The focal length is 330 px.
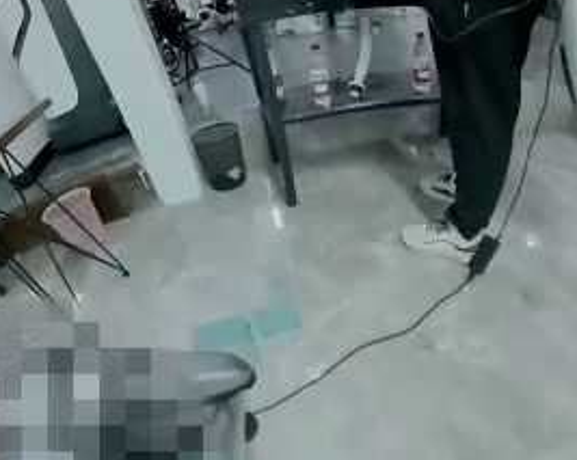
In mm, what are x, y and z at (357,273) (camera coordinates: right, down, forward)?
(235, 138, 1128)

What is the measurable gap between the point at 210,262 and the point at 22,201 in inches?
46.71

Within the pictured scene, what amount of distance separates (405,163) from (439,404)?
3.935 ft

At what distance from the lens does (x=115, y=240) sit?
1.487m

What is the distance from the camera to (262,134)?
1750mm

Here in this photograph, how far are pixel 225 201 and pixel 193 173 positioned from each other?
216mm

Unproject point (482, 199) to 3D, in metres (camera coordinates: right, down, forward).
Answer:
(0.596, -0.118, 1.019)

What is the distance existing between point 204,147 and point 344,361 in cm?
113.4

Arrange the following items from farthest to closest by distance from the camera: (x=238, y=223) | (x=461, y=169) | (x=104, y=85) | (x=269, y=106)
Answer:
(x=104, y=85), (x=238, y=223), (x=269, y=106), (x=461, y=169)

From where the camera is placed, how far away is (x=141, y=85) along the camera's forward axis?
4.329 feet

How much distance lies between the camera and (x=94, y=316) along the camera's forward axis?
1.102 meters

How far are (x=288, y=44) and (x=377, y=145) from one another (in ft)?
2.237

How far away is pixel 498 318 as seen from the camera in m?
0.942

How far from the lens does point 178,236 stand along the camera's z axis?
1423mm

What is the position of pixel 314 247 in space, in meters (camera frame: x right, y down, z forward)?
(0.097, 0.062, 1.254)

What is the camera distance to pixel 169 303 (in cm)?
110.7

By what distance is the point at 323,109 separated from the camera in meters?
1.356

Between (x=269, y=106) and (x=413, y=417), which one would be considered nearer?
(x=413, y=417)

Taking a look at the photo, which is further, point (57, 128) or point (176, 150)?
point (57, 128)

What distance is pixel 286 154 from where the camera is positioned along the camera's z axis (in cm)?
132.1

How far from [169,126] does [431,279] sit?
47.92 inches

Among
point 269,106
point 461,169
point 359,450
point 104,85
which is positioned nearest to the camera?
point 359,450
